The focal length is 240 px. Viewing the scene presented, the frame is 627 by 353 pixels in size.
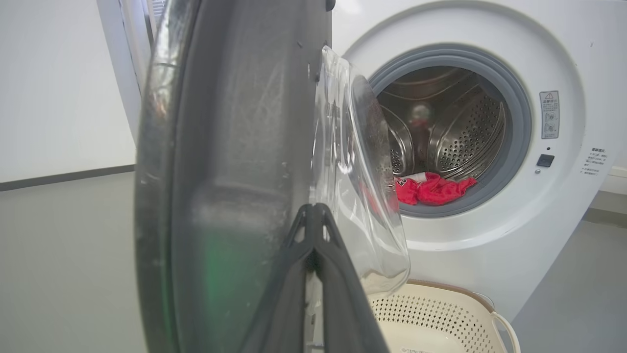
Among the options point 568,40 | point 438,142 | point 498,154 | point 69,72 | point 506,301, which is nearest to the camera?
point 568,40

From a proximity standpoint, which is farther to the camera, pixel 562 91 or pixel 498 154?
pixel 498 154

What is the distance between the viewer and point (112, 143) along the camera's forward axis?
1.366 meters

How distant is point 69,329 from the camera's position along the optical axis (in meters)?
0.601

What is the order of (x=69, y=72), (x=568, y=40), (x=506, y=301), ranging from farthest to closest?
(x=69, y=72) → (x=506, y=301) → (x=568, y=40)

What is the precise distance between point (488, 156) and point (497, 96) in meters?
0.128

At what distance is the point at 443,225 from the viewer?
0.540 m

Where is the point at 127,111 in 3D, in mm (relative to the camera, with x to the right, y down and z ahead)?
(-1073, -456, 1359)

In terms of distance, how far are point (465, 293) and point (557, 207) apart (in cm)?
27.0

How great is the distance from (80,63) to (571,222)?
6.399ft

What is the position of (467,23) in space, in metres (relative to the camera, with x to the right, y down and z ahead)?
(0.252, -0.271, 0.374)

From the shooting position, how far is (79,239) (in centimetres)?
92.0

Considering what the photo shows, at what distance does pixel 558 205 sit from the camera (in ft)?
1.400

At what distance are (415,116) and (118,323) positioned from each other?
1.066 meters

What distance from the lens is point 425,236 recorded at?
0.563m

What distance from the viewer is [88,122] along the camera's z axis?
1275 mm

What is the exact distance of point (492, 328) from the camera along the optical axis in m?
0.506

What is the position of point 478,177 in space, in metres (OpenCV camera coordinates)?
(0.356, -0.026, 0.504)

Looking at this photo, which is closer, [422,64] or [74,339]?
[422,64]

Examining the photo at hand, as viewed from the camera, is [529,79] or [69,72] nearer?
[529,79]

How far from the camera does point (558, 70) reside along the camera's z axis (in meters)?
0.358

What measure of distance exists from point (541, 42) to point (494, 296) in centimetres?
53.1

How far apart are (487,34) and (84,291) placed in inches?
46.70
